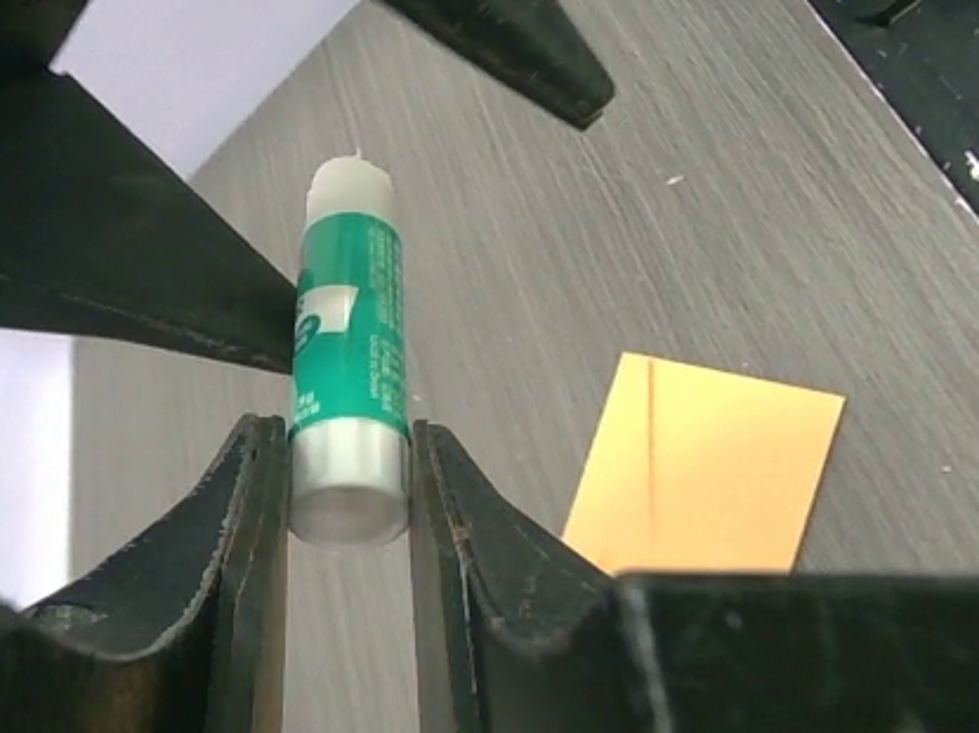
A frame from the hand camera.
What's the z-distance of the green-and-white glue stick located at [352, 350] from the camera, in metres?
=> 0.149 m
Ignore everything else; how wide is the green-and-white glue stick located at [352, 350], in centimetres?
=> 1.8 cm
